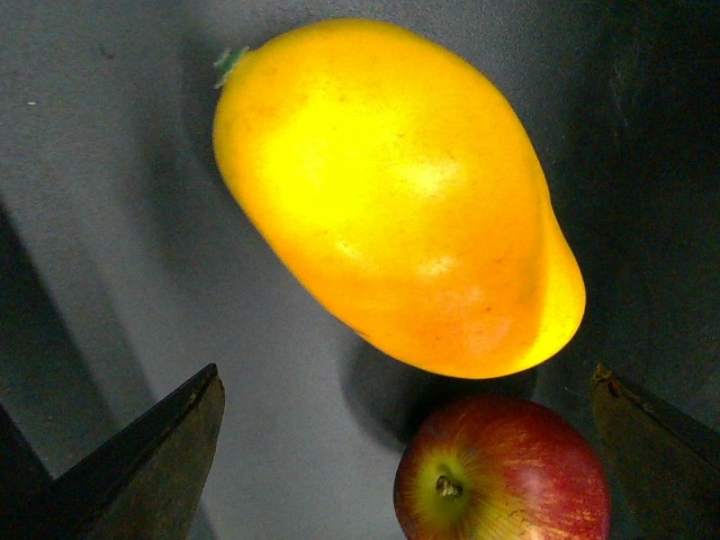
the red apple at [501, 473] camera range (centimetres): 13.4
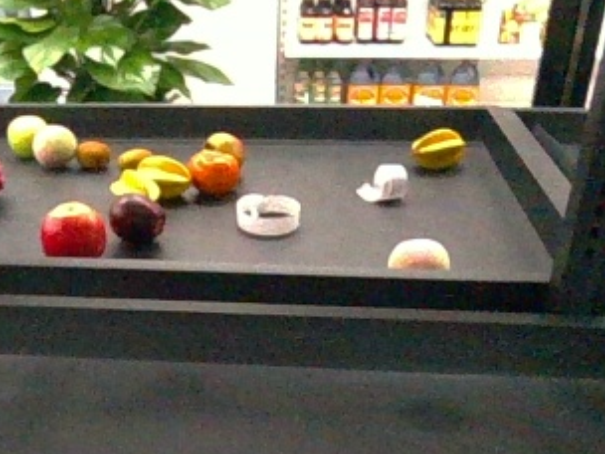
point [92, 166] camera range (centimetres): 147.6
